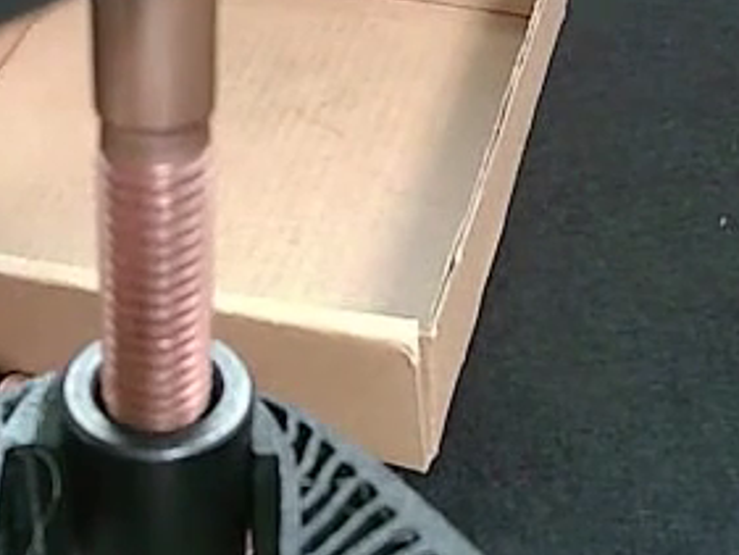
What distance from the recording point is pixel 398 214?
28.9cm

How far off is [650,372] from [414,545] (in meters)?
0.164

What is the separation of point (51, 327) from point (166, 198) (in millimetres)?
149

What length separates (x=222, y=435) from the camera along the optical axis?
0.363 feet

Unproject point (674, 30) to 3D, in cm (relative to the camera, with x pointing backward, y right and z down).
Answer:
(-33.4, 8.2, -6.7)

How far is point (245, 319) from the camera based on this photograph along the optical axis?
0.692 ft

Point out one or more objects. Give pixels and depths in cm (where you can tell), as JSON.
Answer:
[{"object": "box", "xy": [508, 22]}, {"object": "black sleeve", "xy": [151, 524], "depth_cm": 11.3}]

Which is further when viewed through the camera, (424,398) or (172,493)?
(424,398)

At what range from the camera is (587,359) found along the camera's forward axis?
10.33 inches

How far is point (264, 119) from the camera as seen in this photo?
1.034 feet

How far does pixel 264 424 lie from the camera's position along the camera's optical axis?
12.2 cm

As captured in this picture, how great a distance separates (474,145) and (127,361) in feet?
0.679

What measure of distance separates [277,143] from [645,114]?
94mm

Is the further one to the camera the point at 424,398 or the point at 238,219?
the point at 238,219

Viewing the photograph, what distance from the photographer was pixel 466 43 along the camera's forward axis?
0.330 metres

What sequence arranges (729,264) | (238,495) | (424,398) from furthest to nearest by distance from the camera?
(729,264), (424,398), (238,495)

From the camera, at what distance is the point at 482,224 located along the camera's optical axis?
10.06 inches

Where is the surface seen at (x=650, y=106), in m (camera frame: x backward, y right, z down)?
(-0.315, 0.071, -0.044)
